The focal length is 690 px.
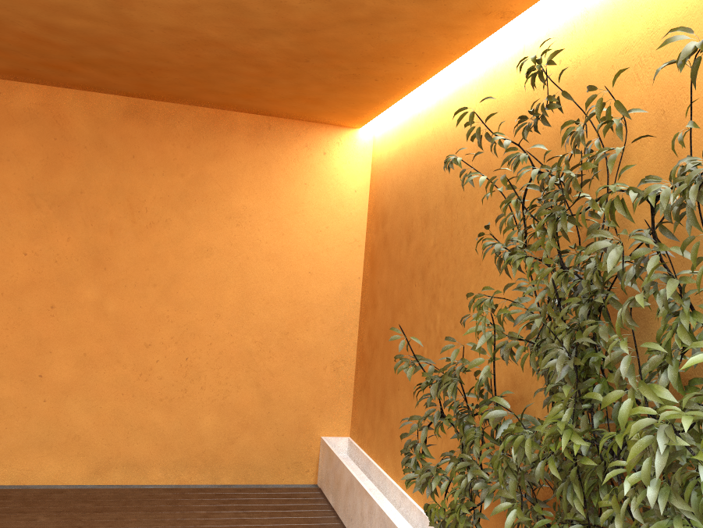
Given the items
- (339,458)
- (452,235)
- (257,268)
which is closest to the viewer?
(452,235)

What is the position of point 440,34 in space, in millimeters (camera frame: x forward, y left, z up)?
(3486, -446, 1148)

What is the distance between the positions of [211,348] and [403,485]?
1.97m

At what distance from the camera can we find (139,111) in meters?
5.41

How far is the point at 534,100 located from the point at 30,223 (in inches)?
151

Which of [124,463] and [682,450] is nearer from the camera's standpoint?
[682,450]

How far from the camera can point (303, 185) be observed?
5.73 m

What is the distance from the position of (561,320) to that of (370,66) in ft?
8.00

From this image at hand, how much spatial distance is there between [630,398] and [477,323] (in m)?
0.64

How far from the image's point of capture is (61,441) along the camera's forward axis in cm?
527

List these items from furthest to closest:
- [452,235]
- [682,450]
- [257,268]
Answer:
[257,268] > [452,235] > [682,450]

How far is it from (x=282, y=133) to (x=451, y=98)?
1876mm

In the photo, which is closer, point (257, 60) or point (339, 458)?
point (257, 60)

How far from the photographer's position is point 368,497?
14.3 feet

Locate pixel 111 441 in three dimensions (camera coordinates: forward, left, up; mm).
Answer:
(5358, 1860, -1374)

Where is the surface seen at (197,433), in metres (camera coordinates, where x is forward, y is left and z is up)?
(5.52, 1.23, -1.35)

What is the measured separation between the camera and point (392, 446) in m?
4.74

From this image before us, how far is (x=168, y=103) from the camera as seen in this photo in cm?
546

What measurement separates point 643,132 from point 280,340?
12.5 feet

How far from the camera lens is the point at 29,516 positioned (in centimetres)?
456

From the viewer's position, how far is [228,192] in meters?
5.58

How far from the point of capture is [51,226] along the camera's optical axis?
525 centimetres
